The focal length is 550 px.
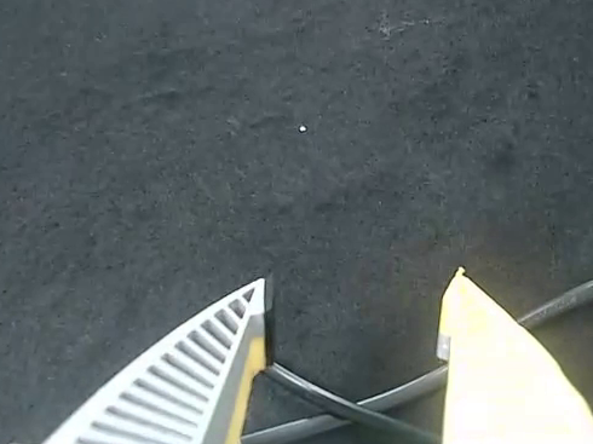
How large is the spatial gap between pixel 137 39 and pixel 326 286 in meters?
0.111

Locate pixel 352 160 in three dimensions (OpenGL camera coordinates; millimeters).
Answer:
(19, 21, -185)

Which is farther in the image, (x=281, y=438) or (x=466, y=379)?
(x=281, y=438)

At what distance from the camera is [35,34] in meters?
0.196

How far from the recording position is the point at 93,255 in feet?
0.580

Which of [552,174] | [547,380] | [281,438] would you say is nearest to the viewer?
[547,380]

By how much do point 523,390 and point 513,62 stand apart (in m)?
0.140

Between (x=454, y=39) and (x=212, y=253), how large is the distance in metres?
0.115

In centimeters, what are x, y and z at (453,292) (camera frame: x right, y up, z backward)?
(3.5, -1.6, -12.4)

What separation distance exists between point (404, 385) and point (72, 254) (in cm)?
11.1

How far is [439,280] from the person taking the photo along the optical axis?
0.573 ft

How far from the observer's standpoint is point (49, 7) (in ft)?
0.652

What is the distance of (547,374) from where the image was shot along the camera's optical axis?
94mm

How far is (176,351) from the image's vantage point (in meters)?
0.101

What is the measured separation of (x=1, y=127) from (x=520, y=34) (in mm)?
185

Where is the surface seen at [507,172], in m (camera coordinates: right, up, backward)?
(0.071, 0.017, -0.183)

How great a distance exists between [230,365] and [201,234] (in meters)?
0.085

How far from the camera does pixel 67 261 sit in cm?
17.6

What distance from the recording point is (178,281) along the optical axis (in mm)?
175

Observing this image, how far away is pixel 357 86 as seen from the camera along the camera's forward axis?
19.1 centimetres

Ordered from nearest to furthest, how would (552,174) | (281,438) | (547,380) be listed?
(547,380), (281,438), (552,174)

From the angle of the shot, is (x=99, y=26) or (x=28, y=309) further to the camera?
(x=99, y=26)

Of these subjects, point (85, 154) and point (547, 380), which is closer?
point (547, 380)
